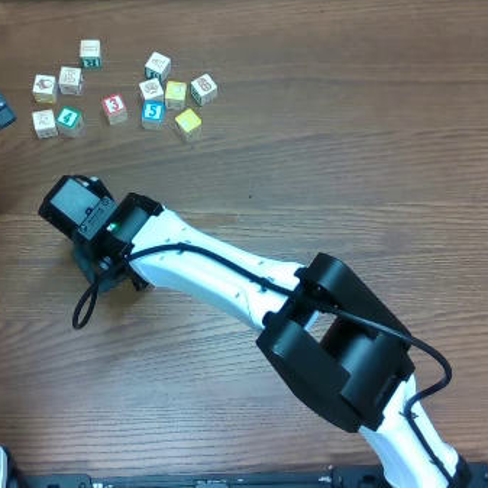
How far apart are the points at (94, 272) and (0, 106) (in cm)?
22.6
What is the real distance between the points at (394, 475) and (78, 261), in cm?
42.4
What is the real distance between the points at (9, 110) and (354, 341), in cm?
45.8
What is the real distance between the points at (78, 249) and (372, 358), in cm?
41.1
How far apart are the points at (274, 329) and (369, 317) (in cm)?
8.0
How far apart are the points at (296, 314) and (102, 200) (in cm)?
27.0
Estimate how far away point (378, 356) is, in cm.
51.9
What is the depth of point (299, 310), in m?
0.520
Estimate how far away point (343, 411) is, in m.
0.503
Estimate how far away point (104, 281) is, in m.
0.814
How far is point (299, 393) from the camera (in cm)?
53.7
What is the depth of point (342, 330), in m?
0.536
